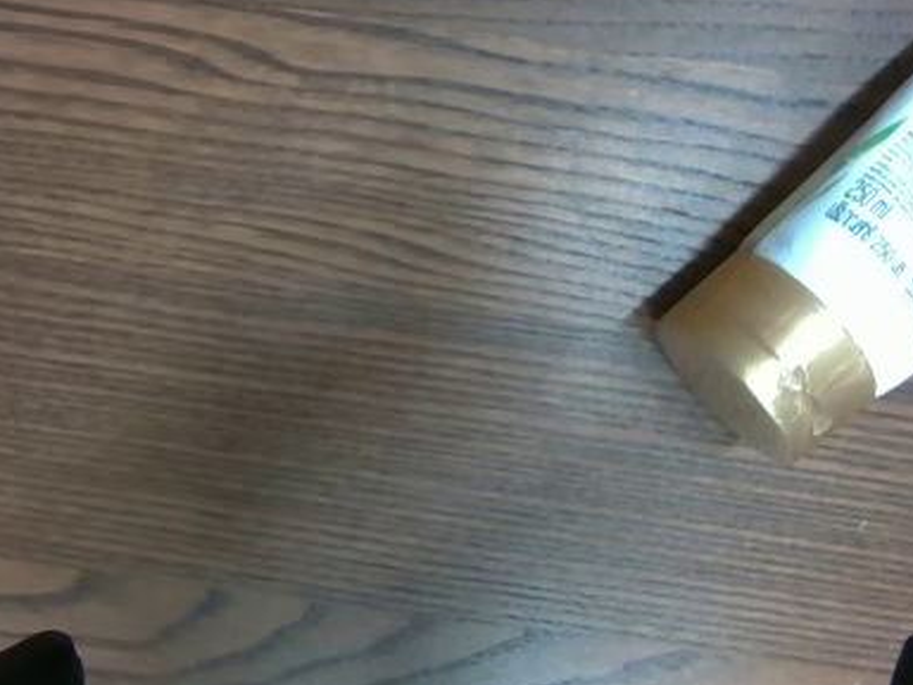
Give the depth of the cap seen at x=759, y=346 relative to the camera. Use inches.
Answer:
The depth is 6.8 inches.
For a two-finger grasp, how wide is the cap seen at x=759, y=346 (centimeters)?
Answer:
4.4 centimeters
